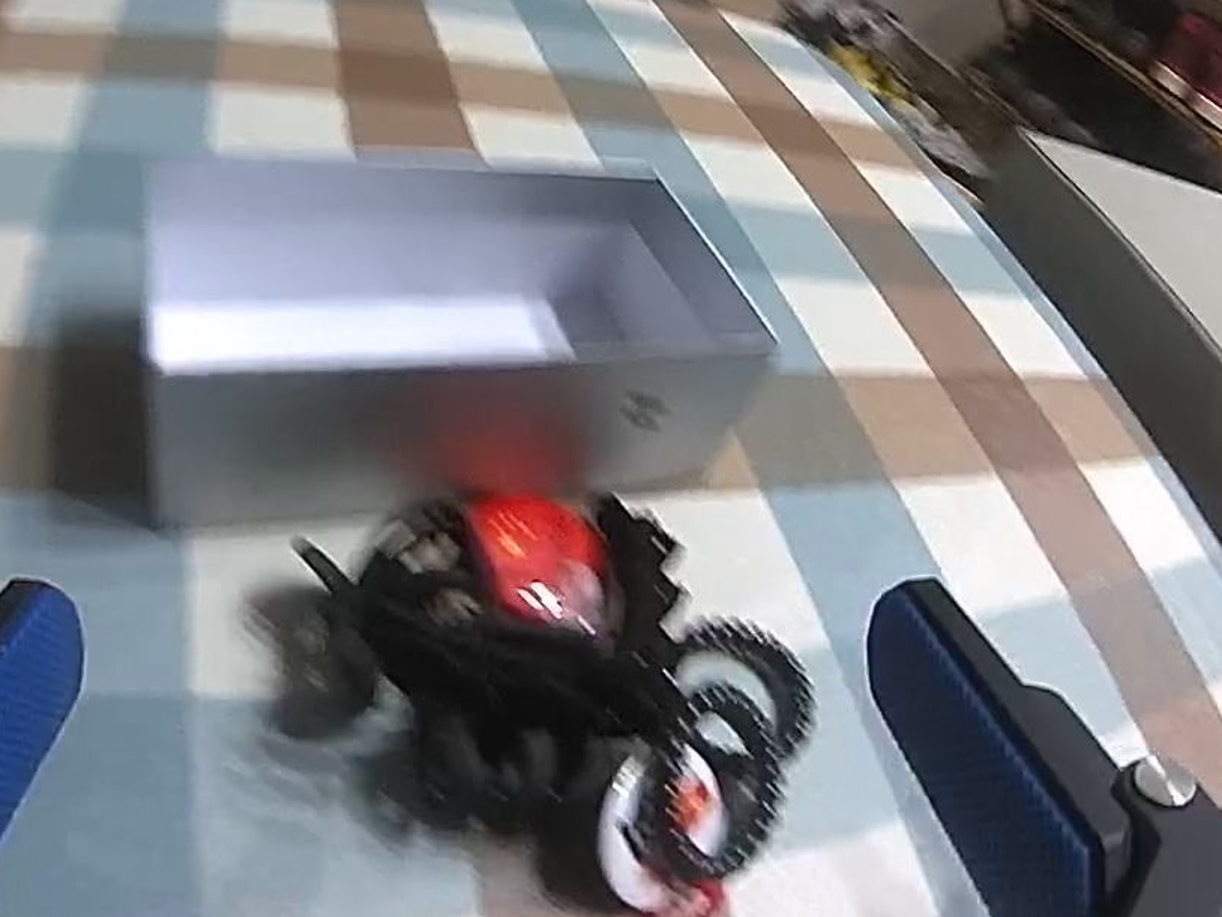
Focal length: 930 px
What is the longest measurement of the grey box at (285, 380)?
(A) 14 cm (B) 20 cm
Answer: (B)
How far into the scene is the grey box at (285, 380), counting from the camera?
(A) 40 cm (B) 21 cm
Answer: (B)
